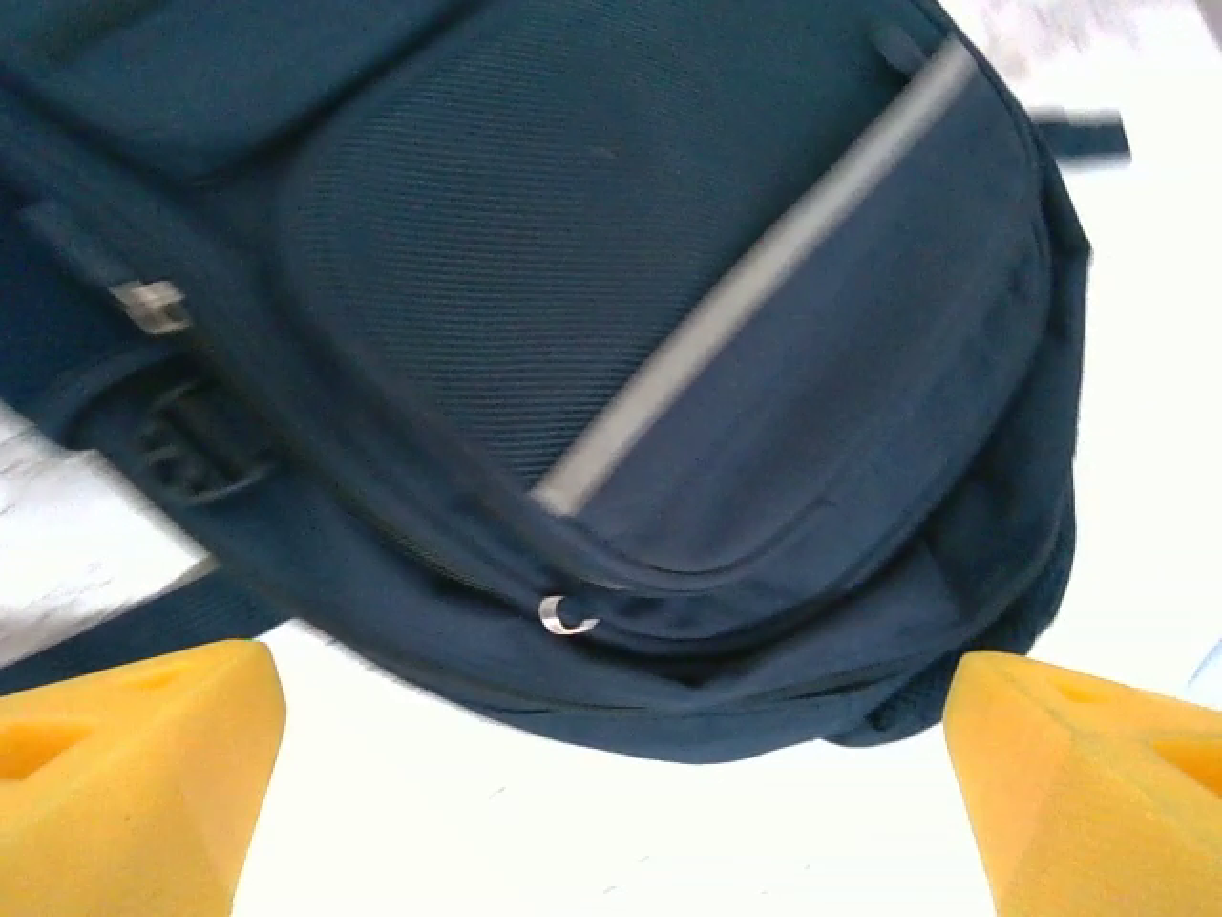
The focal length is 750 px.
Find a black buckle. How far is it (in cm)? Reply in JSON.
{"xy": [205, 449], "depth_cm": 19.2}
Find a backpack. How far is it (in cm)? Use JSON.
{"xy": [604, 358], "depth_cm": 19.6}
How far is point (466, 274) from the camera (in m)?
0.189
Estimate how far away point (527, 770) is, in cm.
25.6
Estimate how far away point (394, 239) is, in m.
0.183
